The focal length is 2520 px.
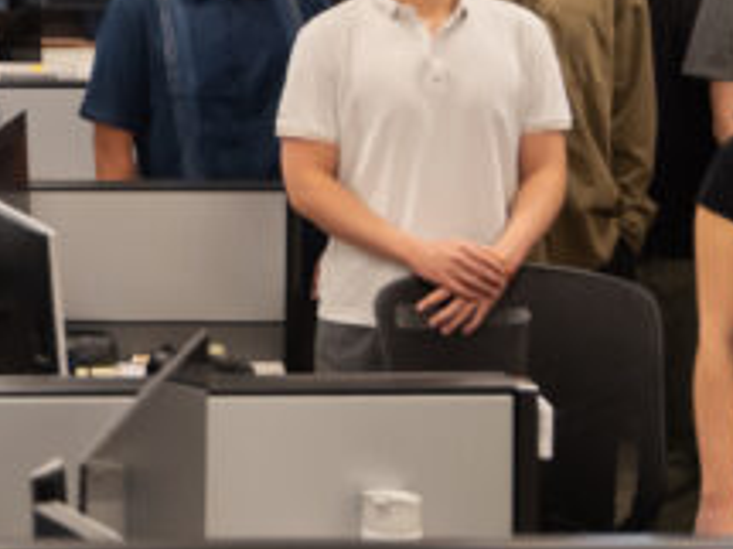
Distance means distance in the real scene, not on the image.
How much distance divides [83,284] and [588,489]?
973 mm

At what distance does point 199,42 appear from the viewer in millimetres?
4053

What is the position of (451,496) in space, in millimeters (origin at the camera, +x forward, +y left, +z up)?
(2264, -71, -194)

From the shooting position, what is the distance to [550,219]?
341cm

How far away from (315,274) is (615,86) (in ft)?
1.79

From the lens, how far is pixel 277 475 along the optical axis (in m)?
2.21

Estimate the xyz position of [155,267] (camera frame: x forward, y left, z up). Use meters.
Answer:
(3.80, 0.31, 0.01)

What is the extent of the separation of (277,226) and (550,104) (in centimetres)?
55

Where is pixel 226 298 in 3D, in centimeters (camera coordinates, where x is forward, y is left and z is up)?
(382, 21, -4)

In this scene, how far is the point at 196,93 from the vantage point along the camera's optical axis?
160 inches

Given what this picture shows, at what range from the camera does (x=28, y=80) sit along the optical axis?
5392 millimetres

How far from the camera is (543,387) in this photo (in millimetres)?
3239

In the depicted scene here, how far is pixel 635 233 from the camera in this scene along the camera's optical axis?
3925mm

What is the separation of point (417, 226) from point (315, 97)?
22 centimetres

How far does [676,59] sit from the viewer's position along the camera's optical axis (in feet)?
13.6

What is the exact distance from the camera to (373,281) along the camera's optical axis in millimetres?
3377
